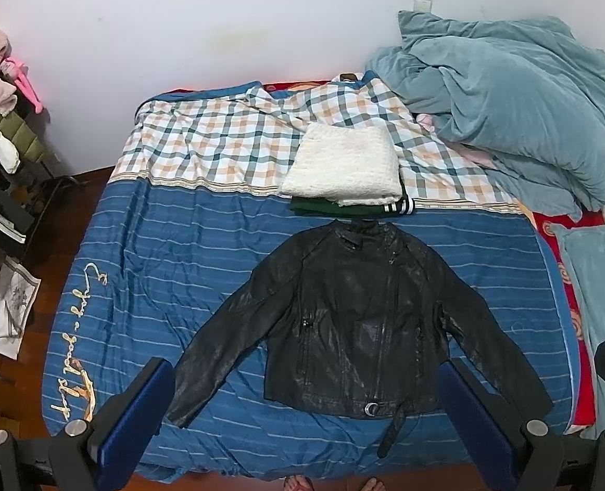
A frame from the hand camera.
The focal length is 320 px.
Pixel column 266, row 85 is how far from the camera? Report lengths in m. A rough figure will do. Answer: The depth is 1.29 metres.
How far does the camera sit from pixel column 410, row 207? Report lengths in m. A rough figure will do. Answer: Around 0.82 metres.
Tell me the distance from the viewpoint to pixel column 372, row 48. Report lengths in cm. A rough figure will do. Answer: The camera is 114 centimetres from pixel column 372, row 48.
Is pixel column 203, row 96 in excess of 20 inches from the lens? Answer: yes
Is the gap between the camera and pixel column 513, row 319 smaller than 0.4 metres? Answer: no
